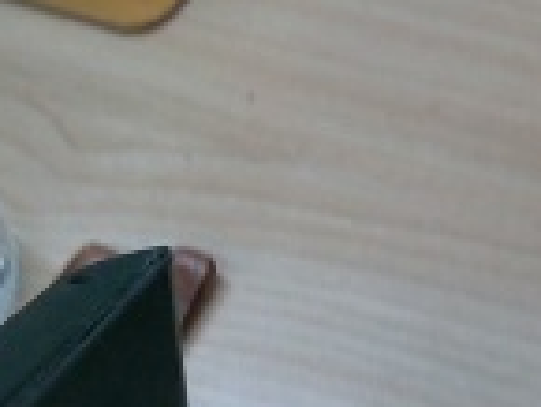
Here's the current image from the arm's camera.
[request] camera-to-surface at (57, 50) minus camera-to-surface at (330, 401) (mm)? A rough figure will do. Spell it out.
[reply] one hundred millimetres
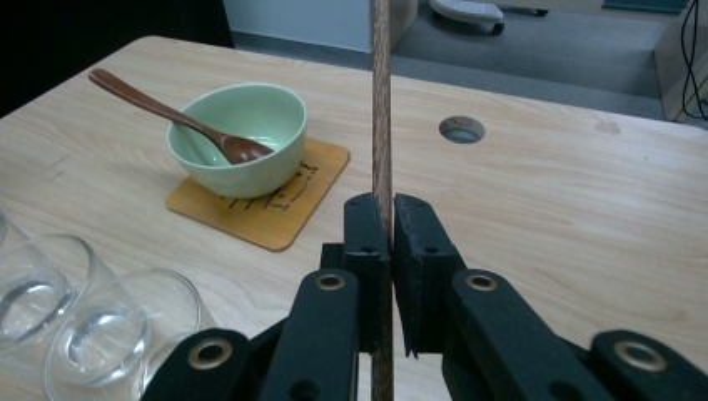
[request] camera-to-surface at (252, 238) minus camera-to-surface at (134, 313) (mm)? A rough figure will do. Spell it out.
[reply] ninety-four millimetres
